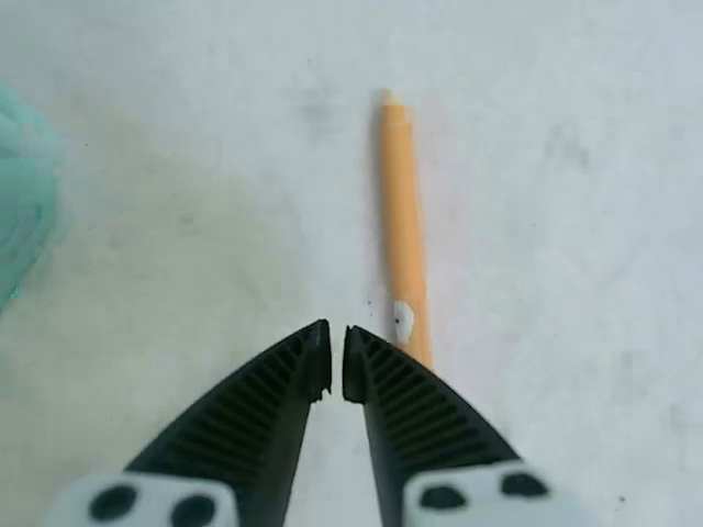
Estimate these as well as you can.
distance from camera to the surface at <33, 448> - 174mm
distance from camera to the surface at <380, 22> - 180mm
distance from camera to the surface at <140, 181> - 177mm
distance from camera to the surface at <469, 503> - 74mm
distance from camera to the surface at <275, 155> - 178mm
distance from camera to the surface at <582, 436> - 177mm
